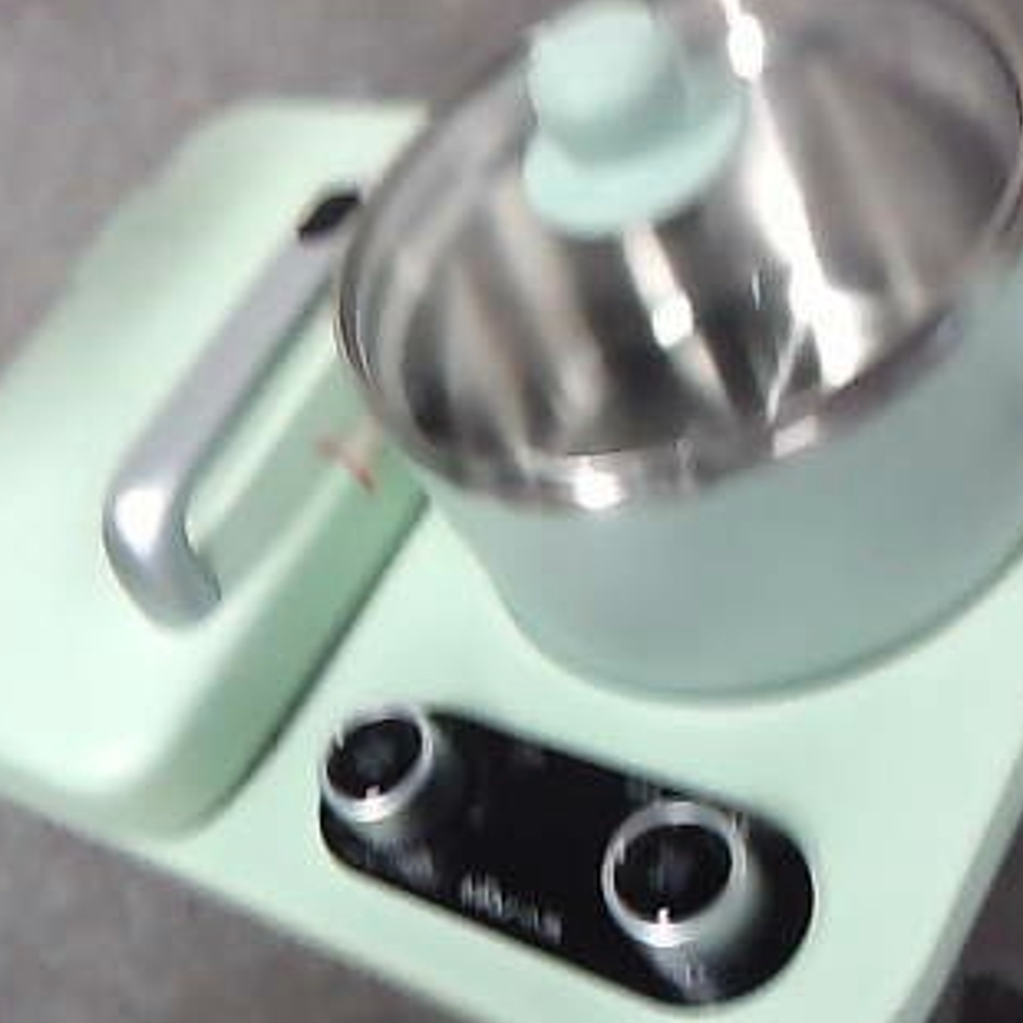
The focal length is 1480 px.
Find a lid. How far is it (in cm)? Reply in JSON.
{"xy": [681, 235], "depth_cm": 31.3}
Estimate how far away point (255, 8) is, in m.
0.744
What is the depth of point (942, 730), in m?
0.332
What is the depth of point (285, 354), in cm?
39.9
